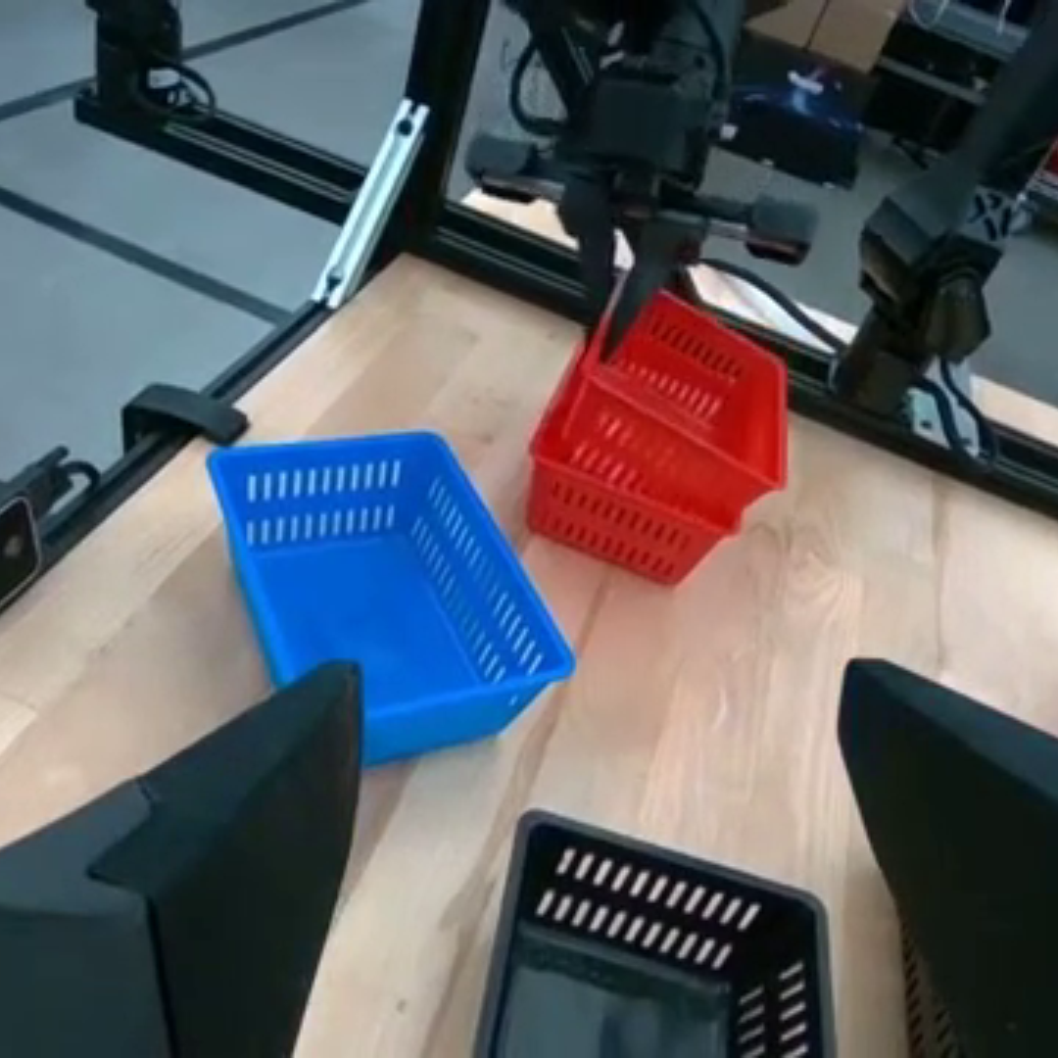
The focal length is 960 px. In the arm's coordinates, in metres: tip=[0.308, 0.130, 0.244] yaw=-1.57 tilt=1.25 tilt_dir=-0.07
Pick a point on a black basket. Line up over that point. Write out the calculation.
Black basket: pixel (659, 953)
Spot straight below the gripper: below the image
Error right in the image ≈ 0.096 m
Error up in the image ≈ 0.098 m
Image right, in the arm's axes = (cos(yaw), sin(yaw)) = (cos(-1.57), sin(-1.57)) = (0.001, -1.000)
Image up, in the arm's axes = (-sin(yaw), cos(yaw)) = (1.000, 0.001)
Move = error right × image right + error up × image up = 0.096 × (0.001, -1.000) + 0.098 × (1.000, 0.001) = (0.098, -0.096) m
New position = tip + move = (0.308, 0.130) + (0.098, -0.096) = (0.406, 0.034) m
Distance to move = √(0.098² + (-0.096)²) = 0.137 m
Lined up before moving (within 0.02 m)? 0.137 ≥ 0.02, so no
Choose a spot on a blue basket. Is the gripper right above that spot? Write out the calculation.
Blue basket: pixel (383, 583)
Spot straight below the gripper: below the image
Error right in the image ≈ -0.024 m
Error up in the image ≈ 0.264 m
Image right, in the arm's axes = (cos(yaw), sin(yaw)) = (cos(-1.57), sin(-1.57)) = (0.001, -1.000)
Image up, in the arm's axes = (-sin(yaw), cos(yaw)) = (1.000, 0.001)
Move = error right × image right + error up × image up = -0.024 × (0.001, -1.000) + 0.264 × (1.000, 0.001) = (0.264, 0.024) m
New position = tip + move = (0.308, 0.130) + (0.264, 0.024) = (0.572, 0.154) m
Distance to move = √(0.264² + 0.024²) = 0.265 m
Lined up (within 0.02 m)? 0.265 ≥ 0.02, so no
